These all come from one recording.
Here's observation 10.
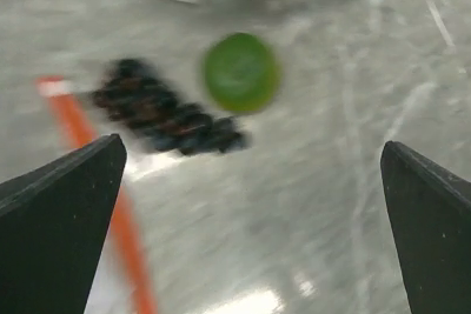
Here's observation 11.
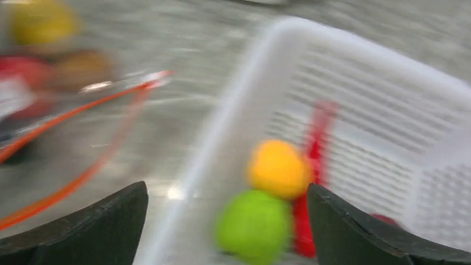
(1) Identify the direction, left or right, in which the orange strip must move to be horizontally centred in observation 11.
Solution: Right
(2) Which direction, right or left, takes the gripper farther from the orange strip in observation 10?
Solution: Right
